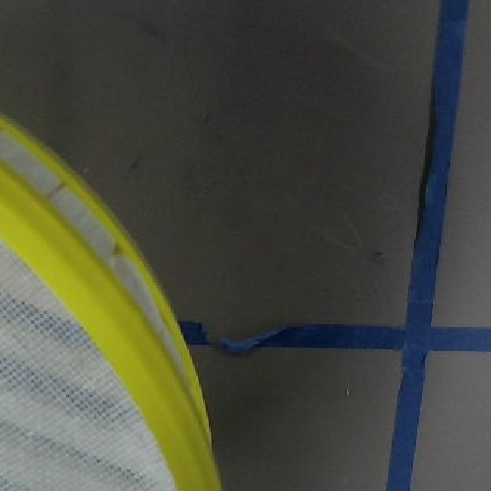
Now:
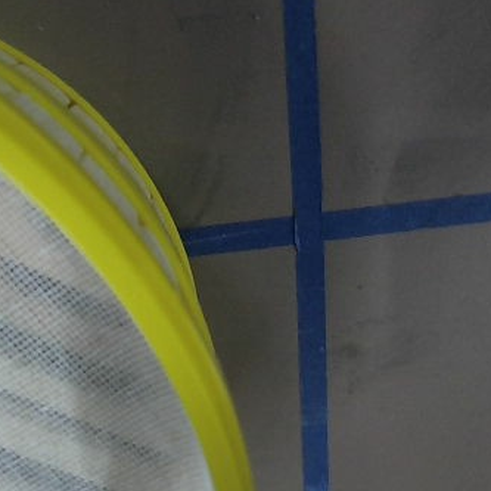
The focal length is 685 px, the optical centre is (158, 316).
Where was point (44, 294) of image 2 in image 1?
moved
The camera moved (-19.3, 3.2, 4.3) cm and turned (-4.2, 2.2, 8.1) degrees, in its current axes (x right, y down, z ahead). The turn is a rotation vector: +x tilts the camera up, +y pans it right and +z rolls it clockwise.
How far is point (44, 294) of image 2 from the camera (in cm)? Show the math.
Same point in image 1: it moved, so can't triangulate
Depth ≈ 14.1 cm
